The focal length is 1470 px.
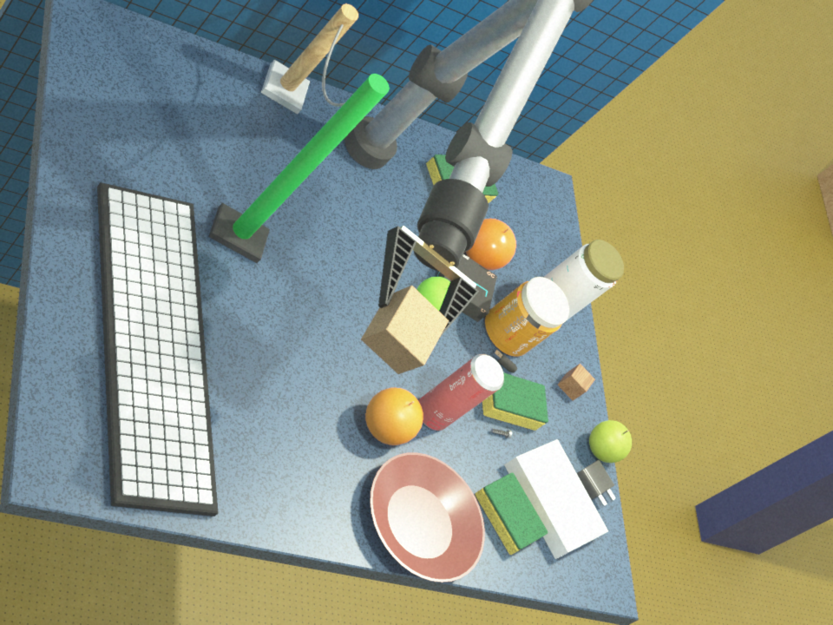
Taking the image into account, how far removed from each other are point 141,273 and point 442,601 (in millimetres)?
1394

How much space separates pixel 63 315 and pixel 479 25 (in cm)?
65.1

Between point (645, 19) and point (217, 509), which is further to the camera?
point (645, 19)

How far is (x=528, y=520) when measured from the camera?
6.482ft

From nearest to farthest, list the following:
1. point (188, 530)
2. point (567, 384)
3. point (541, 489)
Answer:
point (188, 530) < point (541, 489) < point (567, 384)

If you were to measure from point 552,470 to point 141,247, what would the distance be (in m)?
0.643

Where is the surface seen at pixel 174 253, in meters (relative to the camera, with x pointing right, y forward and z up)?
(-0.305, 1.861, 0.074)

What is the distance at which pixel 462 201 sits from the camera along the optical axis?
1742 millimetres

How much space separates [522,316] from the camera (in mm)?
2080

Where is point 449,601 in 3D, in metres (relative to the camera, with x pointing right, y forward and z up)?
(0.066, 3.003, -0.589)

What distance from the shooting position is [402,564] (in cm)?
182.1

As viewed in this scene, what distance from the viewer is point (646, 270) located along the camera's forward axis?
3916mm

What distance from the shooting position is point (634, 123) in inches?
165.99

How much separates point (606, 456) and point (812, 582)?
1792 mm

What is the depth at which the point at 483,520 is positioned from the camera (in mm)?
1965

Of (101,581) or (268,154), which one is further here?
(101,581)

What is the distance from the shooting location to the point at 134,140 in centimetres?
193.6
